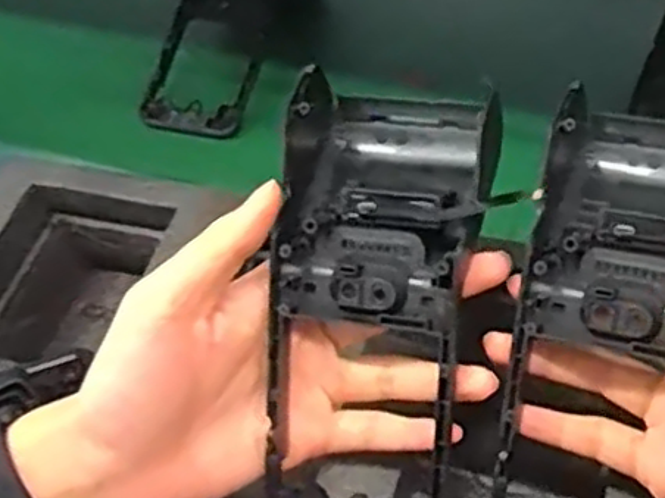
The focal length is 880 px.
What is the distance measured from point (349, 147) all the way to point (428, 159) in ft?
0.117

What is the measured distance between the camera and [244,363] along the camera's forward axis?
1.120 ft

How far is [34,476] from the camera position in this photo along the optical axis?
1.062ft

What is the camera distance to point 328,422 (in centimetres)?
35.3

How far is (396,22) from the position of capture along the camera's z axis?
2.241ft

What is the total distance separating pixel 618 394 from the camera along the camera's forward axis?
12.46 inches

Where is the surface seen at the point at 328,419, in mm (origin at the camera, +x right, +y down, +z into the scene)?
(0, 68, 354)

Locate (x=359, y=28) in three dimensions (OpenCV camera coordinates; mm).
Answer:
(24, -167, 686)

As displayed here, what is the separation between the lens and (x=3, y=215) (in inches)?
18.64

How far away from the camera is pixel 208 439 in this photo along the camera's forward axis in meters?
0.334

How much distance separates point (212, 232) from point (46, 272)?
20.9 cm

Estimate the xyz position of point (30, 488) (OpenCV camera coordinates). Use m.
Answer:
(-0.103, 0.084, 0.323)

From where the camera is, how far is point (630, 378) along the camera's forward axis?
31.3 centimetres

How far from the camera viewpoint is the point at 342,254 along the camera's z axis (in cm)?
33.5
